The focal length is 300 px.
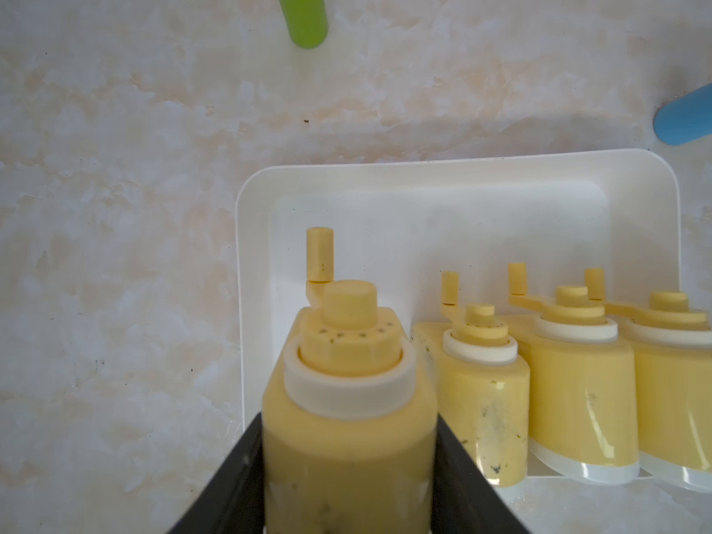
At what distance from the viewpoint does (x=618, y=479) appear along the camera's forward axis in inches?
5.52

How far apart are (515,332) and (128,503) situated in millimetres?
303

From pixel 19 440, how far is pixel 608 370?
398 millimetres

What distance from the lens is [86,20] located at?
224 millimetres

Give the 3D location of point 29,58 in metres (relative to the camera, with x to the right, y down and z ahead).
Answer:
(-0.255, -0.152, 0.225)

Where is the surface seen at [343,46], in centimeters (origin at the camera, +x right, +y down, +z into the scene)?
(-0.9, -15.6, 22.3)

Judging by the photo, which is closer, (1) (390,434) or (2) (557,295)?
(1) (390,434)

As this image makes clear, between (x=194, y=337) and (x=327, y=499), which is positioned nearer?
(x=327, y=499)

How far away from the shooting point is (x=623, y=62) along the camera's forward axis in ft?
0.726

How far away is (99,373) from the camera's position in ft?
0.753

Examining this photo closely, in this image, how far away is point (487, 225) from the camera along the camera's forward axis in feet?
0.729

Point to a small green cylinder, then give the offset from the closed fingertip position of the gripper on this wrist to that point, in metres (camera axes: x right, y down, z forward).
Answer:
[306,23], offset (-0.032, -0.204, 0.104)

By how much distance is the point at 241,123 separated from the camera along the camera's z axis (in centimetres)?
22.4

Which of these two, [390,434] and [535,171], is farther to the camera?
[535,171]

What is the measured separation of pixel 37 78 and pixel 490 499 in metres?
0.369

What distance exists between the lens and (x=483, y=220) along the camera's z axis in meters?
0.222

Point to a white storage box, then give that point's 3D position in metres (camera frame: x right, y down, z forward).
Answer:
[434, 180], at (0.055, -0.057, 0.211)

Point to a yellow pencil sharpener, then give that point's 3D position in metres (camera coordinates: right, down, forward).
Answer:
(345,417), at (-0.002, 0.032, 0.069)

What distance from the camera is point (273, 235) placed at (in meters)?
0.224
